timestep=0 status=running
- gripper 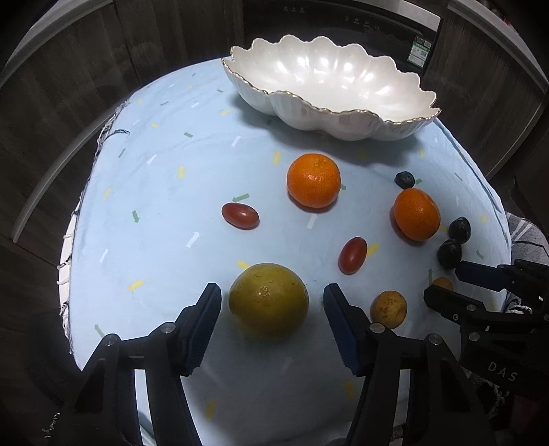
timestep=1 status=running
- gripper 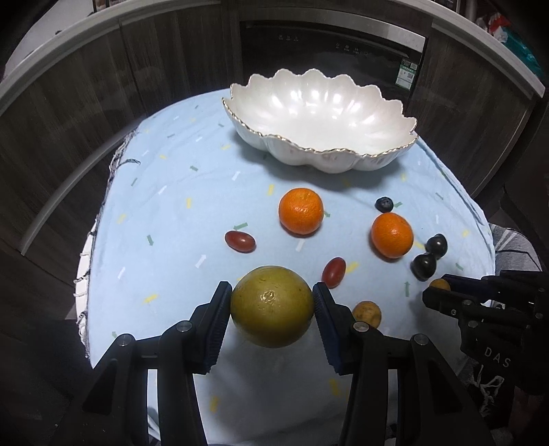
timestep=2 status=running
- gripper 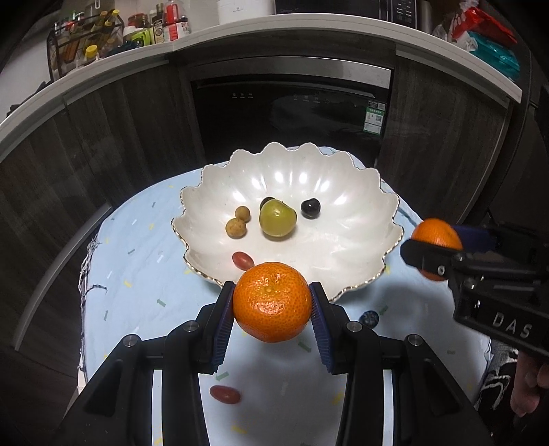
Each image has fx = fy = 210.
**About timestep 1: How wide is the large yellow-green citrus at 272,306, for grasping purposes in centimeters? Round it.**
4

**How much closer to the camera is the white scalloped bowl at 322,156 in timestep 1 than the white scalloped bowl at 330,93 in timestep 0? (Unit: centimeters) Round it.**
6

